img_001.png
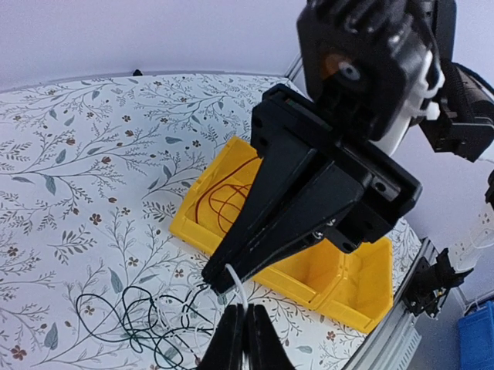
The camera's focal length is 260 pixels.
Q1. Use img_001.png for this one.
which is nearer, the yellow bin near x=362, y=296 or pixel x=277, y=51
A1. The yellow bin near x=362, y=296.

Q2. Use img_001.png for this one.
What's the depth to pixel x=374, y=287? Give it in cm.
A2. 40.1 centimeters.

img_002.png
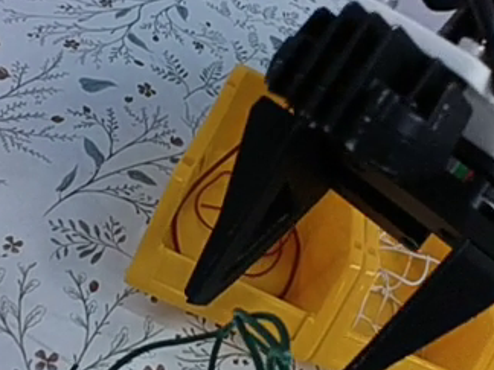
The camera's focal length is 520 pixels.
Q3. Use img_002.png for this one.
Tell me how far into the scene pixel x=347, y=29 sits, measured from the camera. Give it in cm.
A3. 9.3 centimeters.

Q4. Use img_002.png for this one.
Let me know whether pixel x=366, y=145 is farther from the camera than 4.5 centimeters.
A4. Yes.

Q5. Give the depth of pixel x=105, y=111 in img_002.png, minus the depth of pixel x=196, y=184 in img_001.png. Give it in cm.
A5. 6.9 centimeters.

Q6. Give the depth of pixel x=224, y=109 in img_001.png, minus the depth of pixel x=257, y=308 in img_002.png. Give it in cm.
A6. 29.6 centimeters.

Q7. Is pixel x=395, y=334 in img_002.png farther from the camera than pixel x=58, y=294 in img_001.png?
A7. No.

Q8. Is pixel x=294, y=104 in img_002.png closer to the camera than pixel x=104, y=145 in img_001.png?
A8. Yes.

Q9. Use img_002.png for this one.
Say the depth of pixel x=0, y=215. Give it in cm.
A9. 30.1 centimeters.

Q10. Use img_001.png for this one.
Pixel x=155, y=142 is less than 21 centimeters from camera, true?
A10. No.

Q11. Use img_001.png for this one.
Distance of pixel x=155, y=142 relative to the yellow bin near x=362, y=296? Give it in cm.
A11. 46.6 centimeters.

